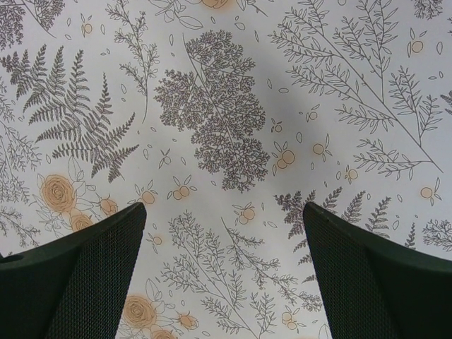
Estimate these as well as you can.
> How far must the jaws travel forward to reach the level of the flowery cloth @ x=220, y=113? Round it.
0.10 m.
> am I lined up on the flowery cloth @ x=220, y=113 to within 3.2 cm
Yes.
